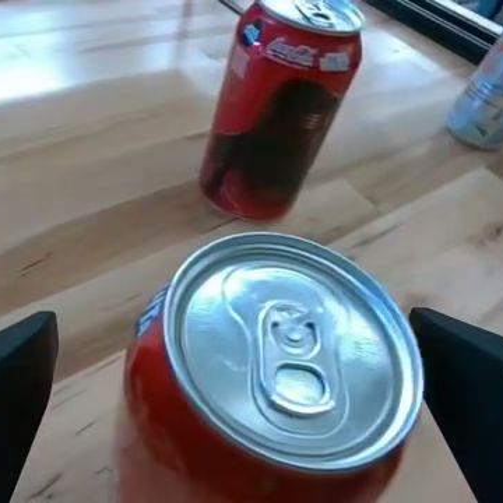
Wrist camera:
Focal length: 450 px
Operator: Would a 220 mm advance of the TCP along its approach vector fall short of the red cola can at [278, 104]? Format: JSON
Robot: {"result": false}
